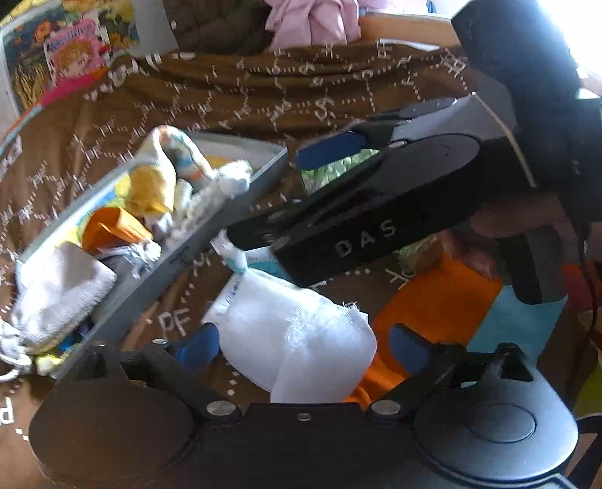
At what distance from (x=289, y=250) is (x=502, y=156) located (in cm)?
8.3

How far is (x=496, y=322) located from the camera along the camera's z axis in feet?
0.588

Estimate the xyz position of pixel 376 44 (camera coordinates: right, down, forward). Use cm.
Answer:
(12.0, -35.8, 35.8)

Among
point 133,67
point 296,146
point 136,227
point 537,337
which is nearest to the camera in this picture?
point 537,337

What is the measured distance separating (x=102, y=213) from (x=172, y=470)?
26.6cm

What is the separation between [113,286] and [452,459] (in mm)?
250

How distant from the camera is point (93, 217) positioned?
226 millimetres

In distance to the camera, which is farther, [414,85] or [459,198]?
[414,85]

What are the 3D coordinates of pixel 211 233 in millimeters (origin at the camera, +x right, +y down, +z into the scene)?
(-89, -25, 257)

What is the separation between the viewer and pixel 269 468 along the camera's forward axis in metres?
0.042

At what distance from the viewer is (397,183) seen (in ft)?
0.298

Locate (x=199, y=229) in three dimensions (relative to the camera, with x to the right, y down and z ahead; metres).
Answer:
(-0.095, -0.027, 0.242)

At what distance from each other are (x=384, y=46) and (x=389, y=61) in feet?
0.131

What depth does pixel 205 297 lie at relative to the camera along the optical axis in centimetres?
22.9

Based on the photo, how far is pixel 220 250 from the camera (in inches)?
8.17

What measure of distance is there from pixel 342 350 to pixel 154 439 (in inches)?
5.11

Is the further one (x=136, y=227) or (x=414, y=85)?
(x=414, y=85)

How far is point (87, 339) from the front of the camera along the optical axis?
16.9 cm

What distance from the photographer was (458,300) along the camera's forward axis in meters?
0.203

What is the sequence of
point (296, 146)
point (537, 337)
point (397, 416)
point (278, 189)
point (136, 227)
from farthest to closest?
point (296, 146) → point (278, 189) → point (136, 227) → point (537, 337) → point (397, 416)

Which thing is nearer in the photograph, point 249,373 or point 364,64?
point 249,373

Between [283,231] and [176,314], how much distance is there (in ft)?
0.489

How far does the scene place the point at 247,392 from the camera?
0.576 ft
